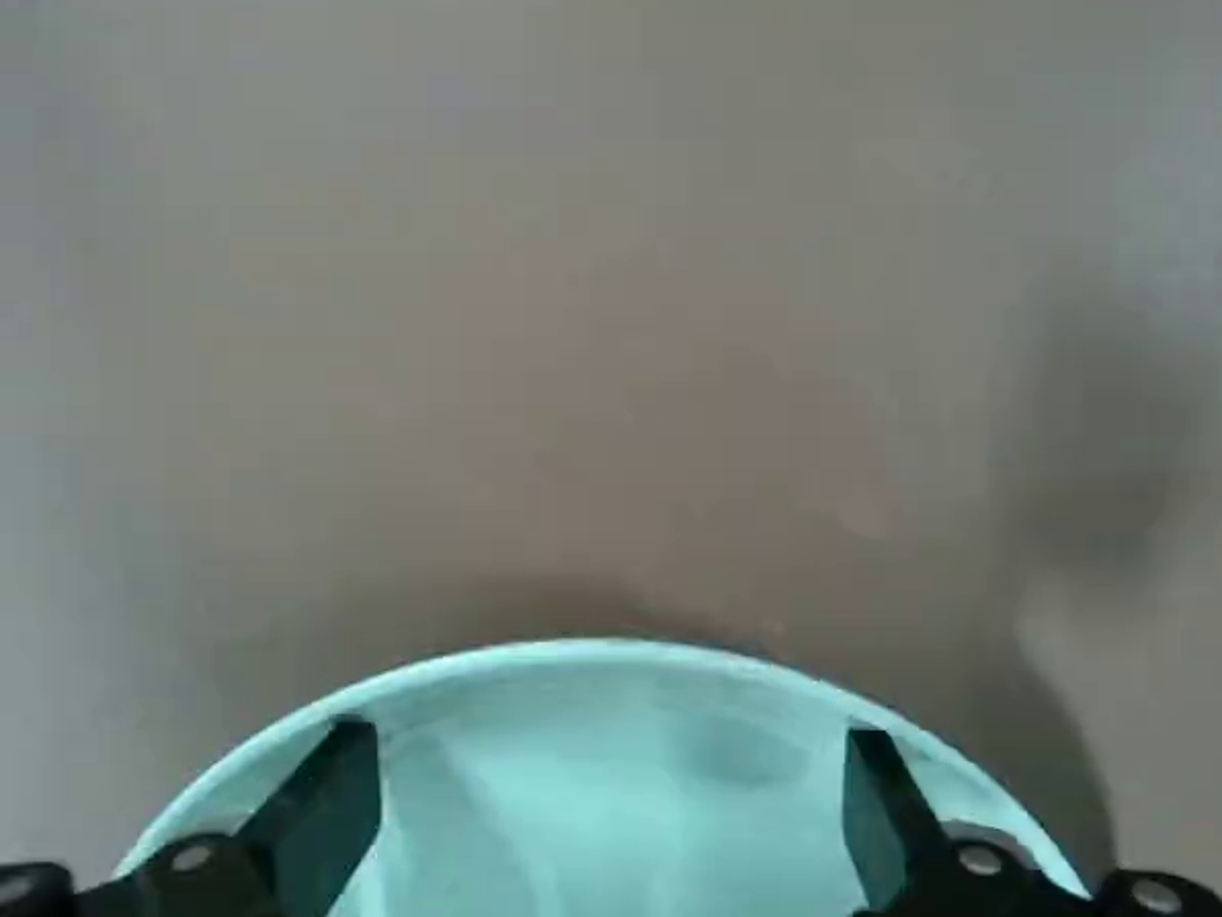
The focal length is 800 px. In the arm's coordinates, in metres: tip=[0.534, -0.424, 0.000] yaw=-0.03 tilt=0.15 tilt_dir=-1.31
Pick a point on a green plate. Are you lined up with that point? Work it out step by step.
Green plate: at (616, 817)
Going straight down, the gripper lands at: (617, 737)
Gap right in the image ≈ -0.001 m
Gap up in the image ≈ -0.016 m
Image right, in the arm's axes = (cos(yaw), sin(yaw)) = (cos(-0.03), sin(-0.03)) = (1.000, -0.030)
Image up, in the arm's axes = (-sin(yaw), cos(yaw)) = (0.030, 1.000)
Move = gap right * image right + gap up * image up = -0.001 * (1.000, -0.030) + (-0.016) * (0.030, 1.000) = (-0.001, -0.016) m
Goal = tip + move = (0.534, -0.424) + (-0.001, -0.016) = (0.533, -0.440) m
Length of the move = sqrt((-0.001)^2 + (-0.016)^2) = 0.016 m
Lined up (within 0.02 m)? 0.016 < 0.02, so yes
